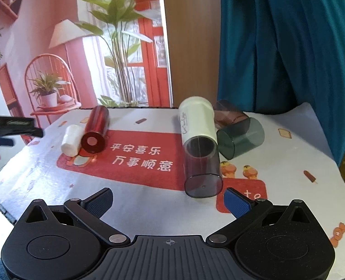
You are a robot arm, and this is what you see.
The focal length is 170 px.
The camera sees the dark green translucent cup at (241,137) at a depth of 12.6 inches.
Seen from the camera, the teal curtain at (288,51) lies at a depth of 11.7 inches.
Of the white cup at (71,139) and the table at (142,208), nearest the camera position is the table.
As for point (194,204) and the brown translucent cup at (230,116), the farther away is the brown translucent cup at (230,116).
